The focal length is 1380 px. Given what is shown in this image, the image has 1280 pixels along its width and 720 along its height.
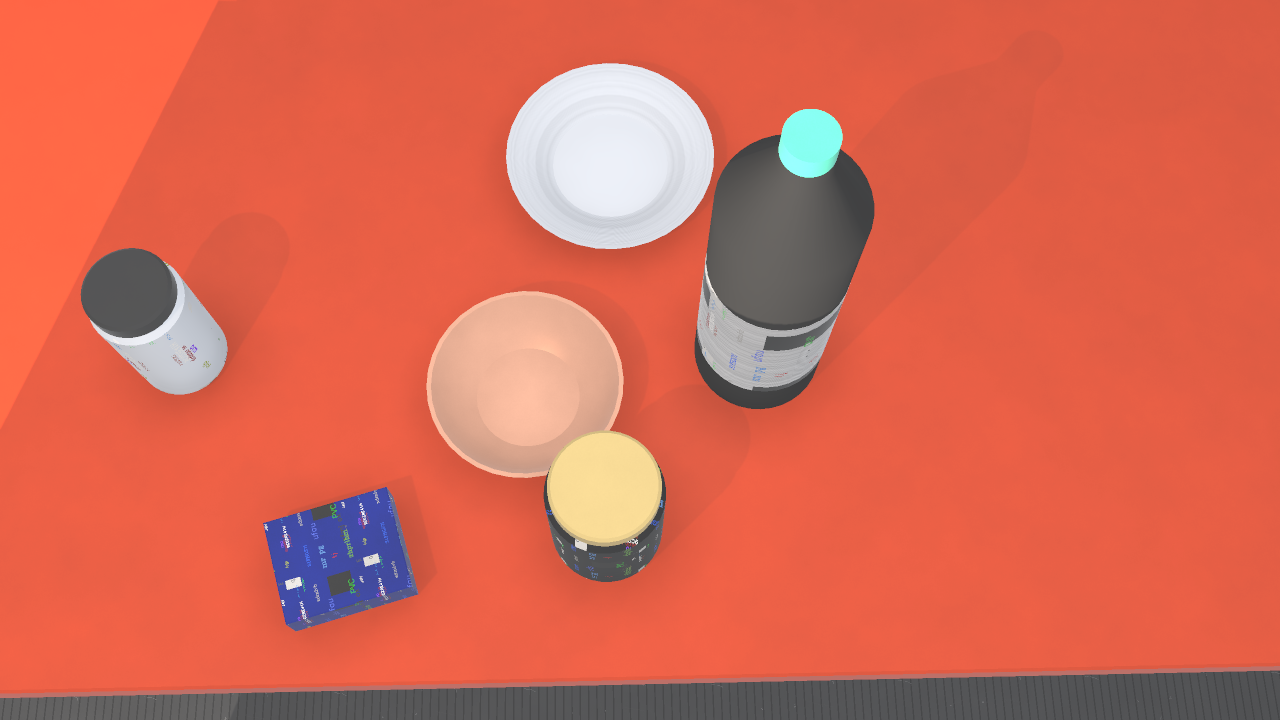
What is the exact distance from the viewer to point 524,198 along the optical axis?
0.991 m

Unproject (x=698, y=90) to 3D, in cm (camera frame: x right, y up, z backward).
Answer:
(4.4, 20.3, -104.4)

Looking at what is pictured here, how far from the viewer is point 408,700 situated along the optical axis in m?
1.658

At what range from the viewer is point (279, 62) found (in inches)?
41.31

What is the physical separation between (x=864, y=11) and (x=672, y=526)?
43.2 centimetres

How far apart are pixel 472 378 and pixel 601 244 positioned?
0.131 m

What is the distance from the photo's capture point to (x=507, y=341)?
96.7cm

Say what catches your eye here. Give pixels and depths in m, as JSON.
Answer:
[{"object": "plate", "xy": [610, 156], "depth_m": 1.021}, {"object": "bowl", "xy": [523, 381], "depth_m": 0.962}]

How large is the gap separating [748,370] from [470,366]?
0.200m

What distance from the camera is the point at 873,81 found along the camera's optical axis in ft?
3.439

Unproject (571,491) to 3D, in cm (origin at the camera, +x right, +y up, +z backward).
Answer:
(-4.1, -7.8, -81.8)

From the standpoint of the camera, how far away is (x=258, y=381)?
965 mm

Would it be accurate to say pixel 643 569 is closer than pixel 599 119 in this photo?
Yes

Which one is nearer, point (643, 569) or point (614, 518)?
point (614, 518)

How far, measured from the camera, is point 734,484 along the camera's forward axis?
3.094 ft

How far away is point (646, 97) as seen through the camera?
1028 mm

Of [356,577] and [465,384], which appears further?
[465,384]

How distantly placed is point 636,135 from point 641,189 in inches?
1.75
